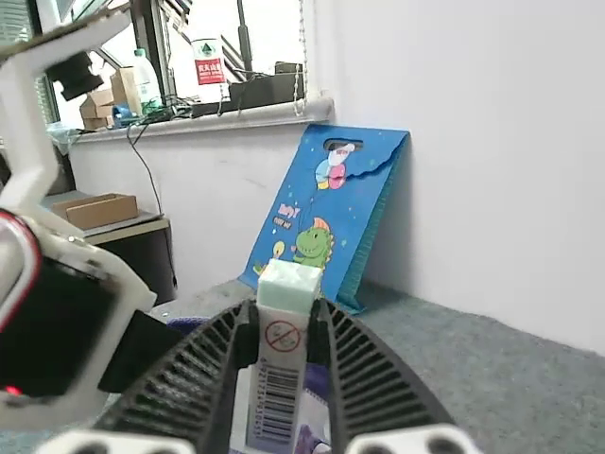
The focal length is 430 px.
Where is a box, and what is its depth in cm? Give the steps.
Pixel: (123, 80)
Edge pixels: (121, 68), (127, 106)
Size in pixels = sqrt((127 - 121)^2 + (106 - 68)^2) = 38 px
Real size: about 11.7 cm
Distance from the camera = focal length * real size / size in pixels = 430 * 11.7 / 38 = 132.4 cm
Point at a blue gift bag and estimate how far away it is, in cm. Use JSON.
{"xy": [324, 217], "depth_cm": 56.2}
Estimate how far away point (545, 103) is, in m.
0.403
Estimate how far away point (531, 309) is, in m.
0.455
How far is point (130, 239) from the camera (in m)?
1.181
